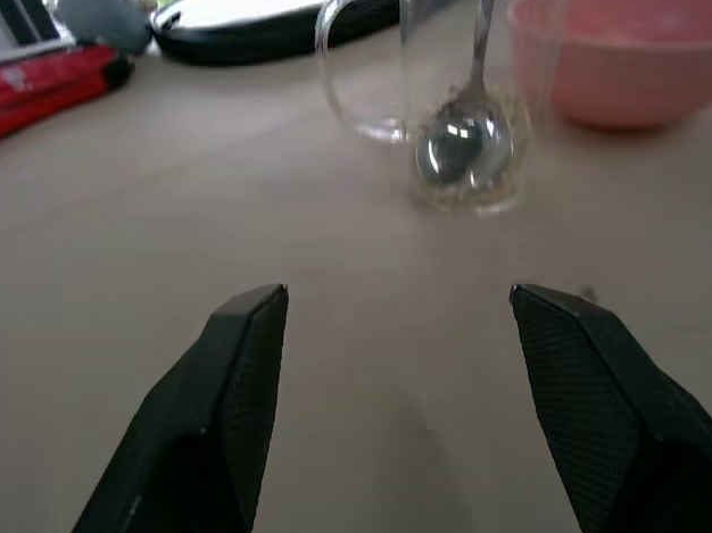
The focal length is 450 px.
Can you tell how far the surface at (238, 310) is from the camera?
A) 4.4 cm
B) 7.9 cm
B)
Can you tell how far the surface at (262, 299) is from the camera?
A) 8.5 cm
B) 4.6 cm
A)
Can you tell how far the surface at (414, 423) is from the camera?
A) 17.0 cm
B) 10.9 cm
B)
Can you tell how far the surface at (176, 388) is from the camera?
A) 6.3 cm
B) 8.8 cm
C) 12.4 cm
A)
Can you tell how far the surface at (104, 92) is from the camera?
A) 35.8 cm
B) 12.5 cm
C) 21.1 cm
A)
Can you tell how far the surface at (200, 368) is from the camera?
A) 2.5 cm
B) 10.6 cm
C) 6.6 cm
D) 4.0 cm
C)
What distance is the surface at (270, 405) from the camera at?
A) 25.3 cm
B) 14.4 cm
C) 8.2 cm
C)
